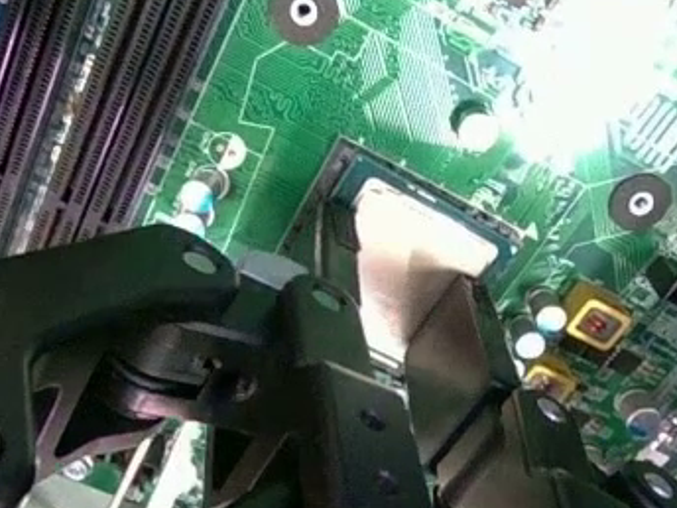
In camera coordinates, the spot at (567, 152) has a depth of 6 inches.
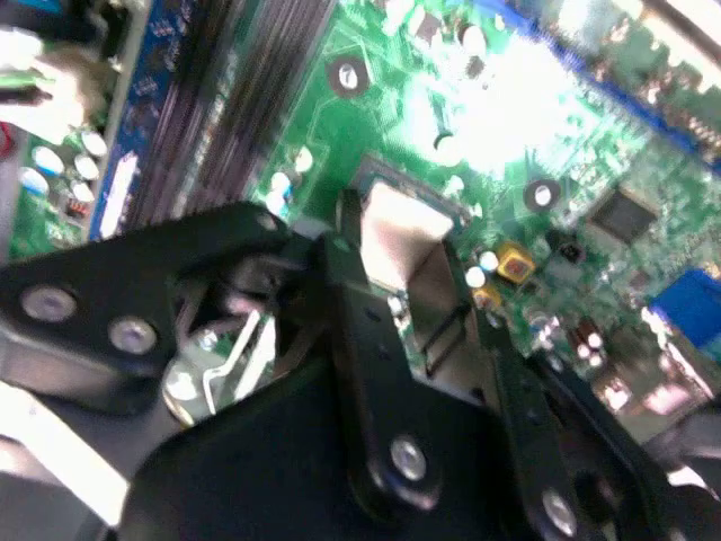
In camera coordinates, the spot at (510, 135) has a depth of 6 inches.
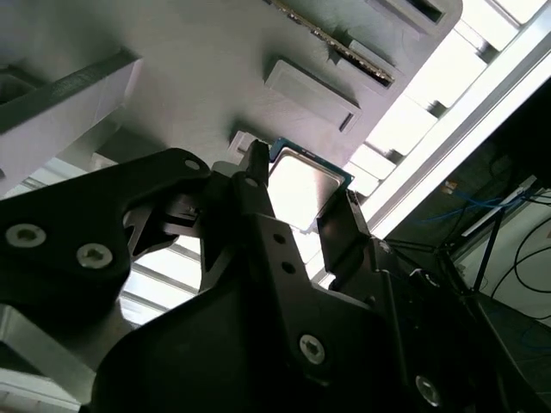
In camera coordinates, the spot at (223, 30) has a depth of 7 inches.
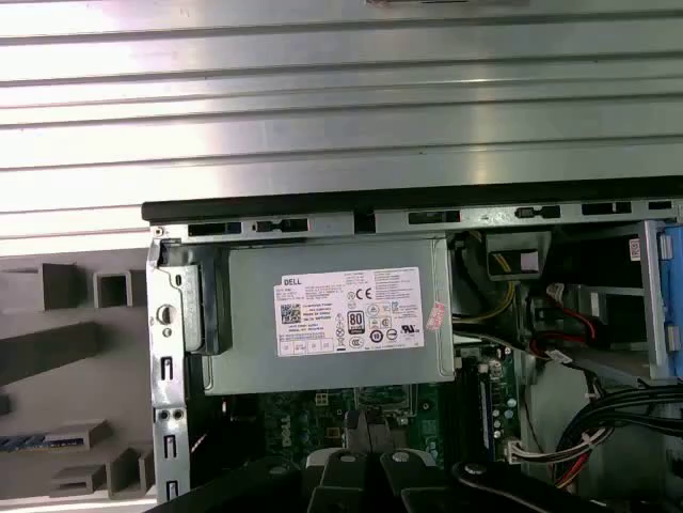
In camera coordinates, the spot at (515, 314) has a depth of 15 inches.
